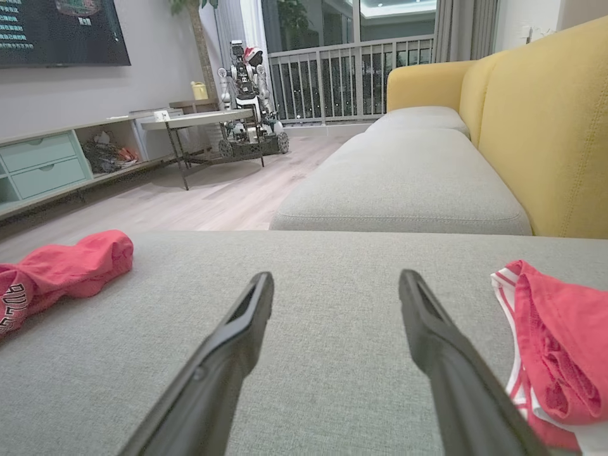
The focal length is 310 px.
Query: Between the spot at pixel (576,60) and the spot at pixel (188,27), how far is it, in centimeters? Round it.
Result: 376 cm.
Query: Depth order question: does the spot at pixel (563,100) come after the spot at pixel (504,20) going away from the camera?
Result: No.
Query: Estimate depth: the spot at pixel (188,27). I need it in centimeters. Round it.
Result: 340 cm.
